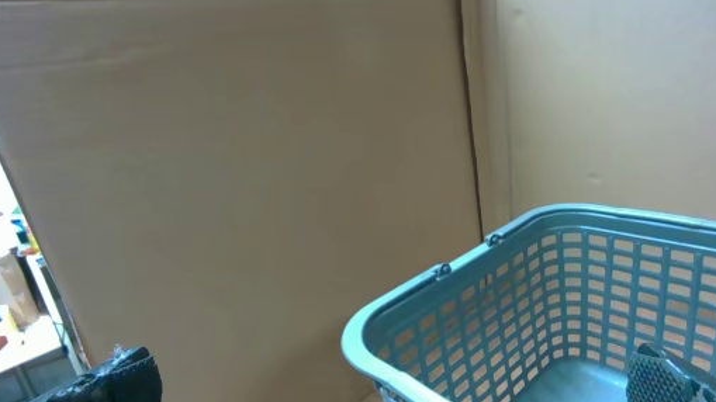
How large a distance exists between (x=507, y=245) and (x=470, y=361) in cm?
15.7

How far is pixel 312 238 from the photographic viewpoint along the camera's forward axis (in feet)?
2.120

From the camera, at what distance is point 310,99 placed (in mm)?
625

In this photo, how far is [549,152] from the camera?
879mm

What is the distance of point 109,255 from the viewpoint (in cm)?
48.0

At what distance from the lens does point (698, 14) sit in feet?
2.080

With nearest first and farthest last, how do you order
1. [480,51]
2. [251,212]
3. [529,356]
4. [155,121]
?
[155,121] < [251,212] < [529,356] < [480,51]

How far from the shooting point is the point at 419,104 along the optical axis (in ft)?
2.561

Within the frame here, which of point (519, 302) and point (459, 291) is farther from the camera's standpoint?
point (519, 302)

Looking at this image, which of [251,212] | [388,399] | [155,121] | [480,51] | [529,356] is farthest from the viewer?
[480,51]

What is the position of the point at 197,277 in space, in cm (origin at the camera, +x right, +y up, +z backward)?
(-18.3, -8.9, -54.0)

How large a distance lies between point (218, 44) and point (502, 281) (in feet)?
1.485

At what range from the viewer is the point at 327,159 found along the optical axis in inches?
25.72

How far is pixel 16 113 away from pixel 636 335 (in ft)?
2.470

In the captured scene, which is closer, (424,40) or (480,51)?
(424,40)

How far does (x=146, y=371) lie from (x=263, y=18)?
546 millimetres

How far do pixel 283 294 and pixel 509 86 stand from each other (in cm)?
60.4

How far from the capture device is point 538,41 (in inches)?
32.44

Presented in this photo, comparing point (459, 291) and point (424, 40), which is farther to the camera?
point (424, 40)

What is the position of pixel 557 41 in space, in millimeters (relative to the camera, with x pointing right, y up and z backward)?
(361, 288, -798)

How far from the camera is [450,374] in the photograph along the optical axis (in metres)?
0.541

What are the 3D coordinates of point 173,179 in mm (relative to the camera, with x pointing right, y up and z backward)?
(-199, 24, -515)

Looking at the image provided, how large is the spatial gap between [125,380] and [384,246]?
0.668 metres
